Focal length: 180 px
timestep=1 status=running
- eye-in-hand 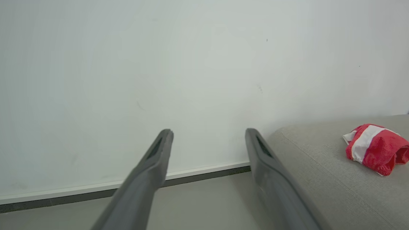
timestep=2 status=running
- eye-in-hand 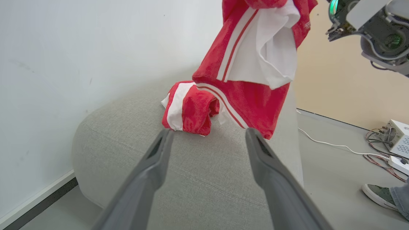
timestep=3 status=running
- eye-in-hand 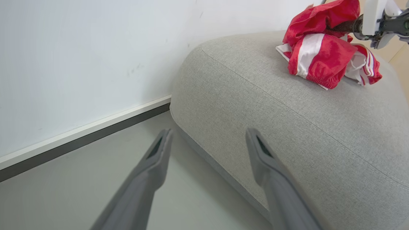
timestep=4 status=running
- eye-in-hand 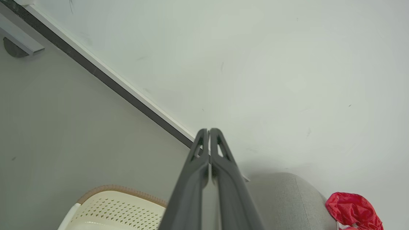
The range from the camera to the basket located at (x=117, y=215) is 0.41 m.
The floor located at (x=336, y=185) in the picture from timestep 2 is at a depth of 0.84 m.
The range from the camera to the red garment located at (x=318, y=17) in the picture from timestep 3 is 0.35 m.
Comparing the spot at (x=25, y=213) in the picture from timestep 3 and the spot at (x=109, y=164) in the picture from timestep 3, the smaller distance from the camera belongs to the spot at (x=25, y=213) in the picture from timestep 3.
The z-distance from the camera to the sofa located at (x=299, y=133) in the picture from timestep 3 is 0.31 m.
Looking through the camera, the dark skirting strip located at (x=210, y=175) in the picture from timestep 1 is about 0.80 m away.
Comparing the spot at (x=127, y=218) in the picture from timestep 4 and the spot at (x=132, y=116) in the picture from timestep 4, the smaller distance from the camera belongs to the spot at (x=127, y=218) in the picture from timestep 4.
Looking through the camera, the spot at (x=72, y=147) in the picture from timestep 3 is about 0.49 m away.
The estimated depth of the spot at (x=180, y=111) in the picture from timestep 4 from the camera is 0.71 m.
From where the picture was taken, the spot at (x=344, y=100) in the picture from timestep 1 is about 0.89 m away.
